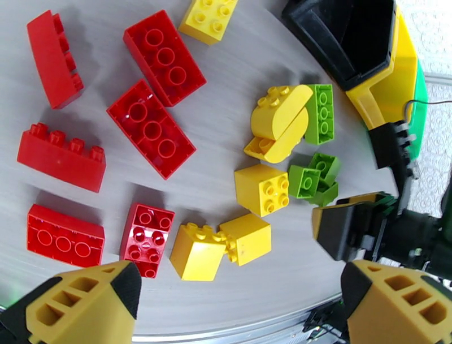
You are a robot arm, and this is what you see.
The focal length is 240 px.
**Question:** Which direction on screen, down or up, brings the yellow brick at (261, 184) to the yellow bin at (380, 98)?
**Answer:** up

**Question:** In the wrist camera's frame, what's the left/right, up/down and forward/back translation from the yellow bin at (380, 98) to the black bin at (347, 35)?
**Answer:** 8.2 cm to the left / 7.1 cm up / 5.9 cm back

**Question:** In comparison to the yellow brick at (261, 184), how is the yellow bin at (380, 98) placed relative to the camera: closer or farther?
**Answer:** farther

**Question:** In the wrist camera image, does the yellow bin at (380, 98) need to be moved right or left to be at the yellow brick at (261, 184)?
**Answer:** left

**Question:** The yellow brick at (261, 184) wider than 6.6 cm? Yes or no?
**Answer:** no

